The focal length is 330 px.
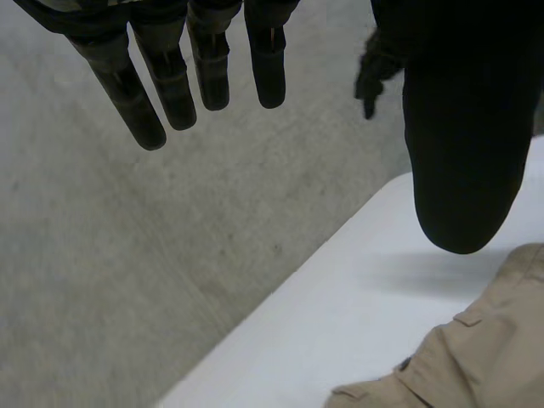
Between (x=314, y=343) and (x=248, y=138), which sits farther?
(x=248, y=138)

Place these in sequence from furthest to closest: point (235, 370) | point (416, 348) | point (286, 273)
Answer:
point (286, 273)
point (235, 370)
point (416, 348)

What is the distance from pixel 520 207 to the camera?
0.484 meters

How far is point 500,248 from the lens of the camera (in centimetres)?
43.1

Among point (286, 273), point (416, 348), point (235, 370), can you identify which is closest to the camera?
point (416, 348)

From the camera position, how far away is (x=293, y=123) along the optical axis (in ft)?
2.899

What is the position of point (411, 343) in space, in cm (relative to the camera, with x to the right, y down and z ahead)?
(16.0, 15.8, 38.1)

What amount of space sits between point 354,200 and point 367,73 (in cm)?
62.8

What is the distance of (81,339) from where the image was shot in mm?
612

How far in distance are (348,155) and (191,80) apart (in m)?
0.467

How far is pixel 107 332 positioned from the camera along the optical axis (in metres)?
0.632

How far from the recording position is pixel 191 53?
780 mm

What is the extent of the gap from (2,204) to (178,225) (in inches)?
12.14

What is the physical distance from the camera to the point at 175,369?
676mm

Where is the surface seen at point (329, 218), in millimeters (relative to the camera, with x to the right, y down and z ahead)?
(151, 30, 893)

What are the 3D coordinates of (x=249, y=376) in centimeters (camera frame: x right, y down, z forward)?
(-3.8, 27.5, 53.9)

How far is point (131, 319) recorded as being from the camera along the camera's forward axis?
2.144 ft

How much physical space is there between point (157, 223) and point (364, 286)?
43.1cm

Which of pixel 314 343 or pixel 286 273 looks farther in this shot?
pixel 286 273

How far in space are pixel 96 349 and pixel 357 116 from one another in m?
0.871

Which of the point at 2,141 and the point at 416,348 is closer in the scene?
the point at 416,348

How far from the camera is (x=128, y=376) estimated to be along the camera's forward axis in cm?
63.8

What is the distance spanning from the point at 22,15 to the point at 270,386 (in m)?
0.809
